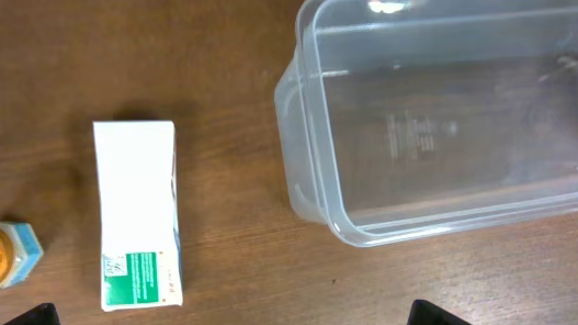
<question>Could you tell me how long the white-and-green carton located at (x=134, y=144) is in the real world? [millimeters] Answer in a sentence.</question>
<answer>That's around 118 mm.</answer>
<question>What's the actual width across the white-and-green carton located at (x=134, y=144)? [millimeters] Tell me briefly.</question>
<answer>Roughly 47 mm.</answer>
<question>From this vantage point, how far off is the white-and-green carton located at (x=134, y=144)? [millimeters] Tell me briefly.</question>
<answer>Estimated at 228 mm.</answer>
